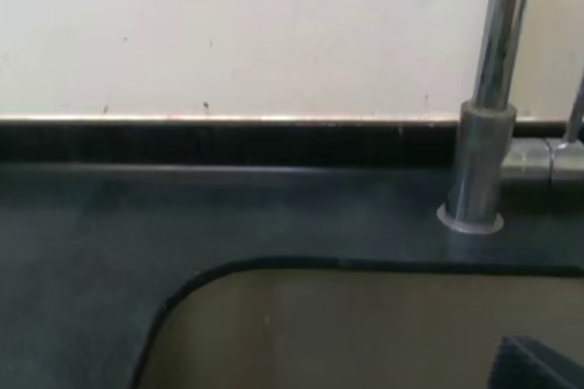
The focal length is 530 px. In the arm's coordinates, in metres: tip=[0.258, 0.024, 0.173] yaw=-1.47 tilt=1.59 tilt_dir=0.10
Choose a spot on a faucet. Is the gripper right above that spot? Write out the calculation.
Faucet: pixel (500, 62)
Where the gripper would land: below the picture
Error right in the picture ≈ 0.174 m
Error up in the picture ≈ 0.286 m
Picture right, in the arm's axes = (cos(yaw), sin(yaw)) = (cos(-1.47), sin(-1.47)) = (0.101, -0.995)
Picture up, in the arm's axes = (-sin(yaw), cos(yaw)) = (0.995, 0.101)
Move = error right · picture right + error up · picture up = 0.174 · (0.101, -0.995) + 0.286 · (0.995, 0.101) = (0.302, -0.144) m
Goal = tip + move = (0.258, 0.024) + (0.302, -0.144) = (0.560, -0.120) m
Length of the move = √(0.302² + (-0.144)²) = 0.335 m
Lined up (within 0.02 m)? 0.335 ≥ 0.02, so no
